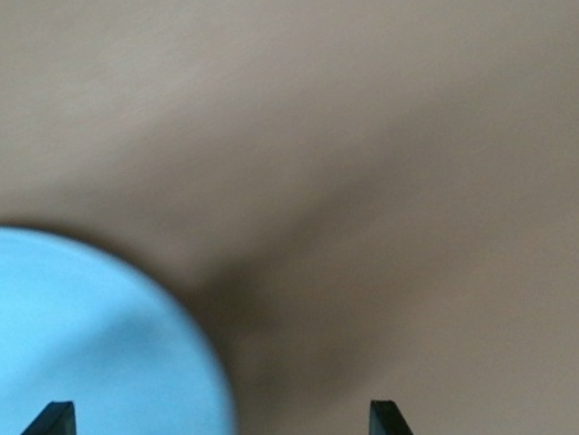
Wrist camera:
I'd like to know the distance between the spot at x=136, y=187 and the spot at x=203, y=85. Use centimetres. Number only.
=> 5.5
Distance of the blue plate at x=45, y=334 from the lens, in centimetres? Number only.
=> 21.8
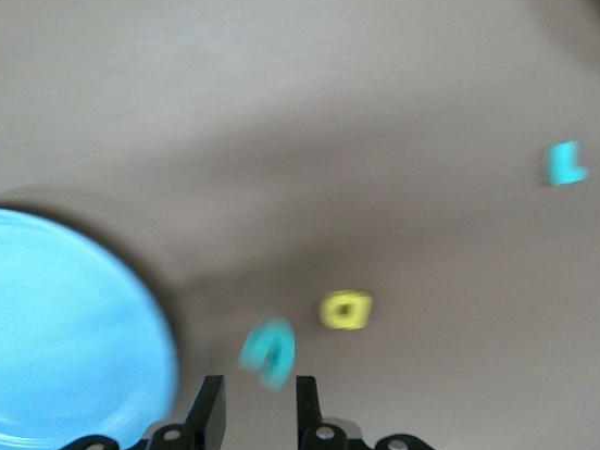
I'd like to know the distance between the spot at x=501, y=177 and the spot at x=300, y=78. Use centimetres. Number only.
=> 14.1
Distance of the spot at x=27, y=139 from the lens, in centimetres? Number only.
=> 23.6
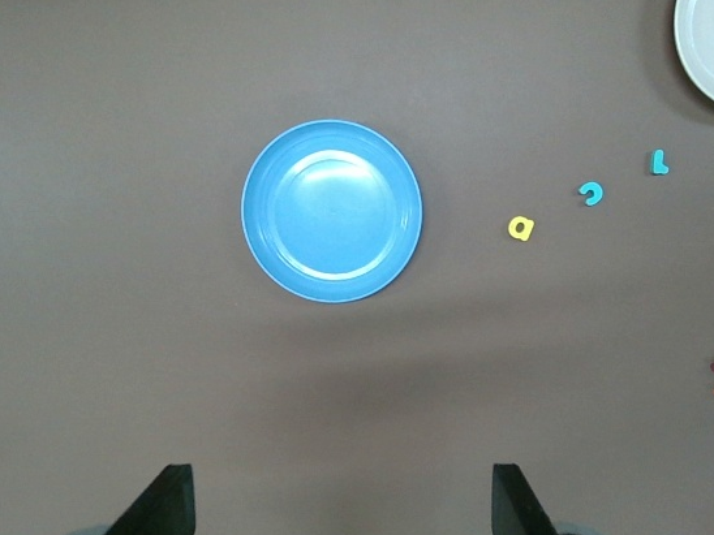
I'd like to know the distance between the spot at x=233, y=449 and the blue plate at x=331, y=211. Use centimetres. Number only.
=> 32.2
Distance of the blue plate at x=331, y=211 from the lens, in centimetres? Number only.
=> 56.8
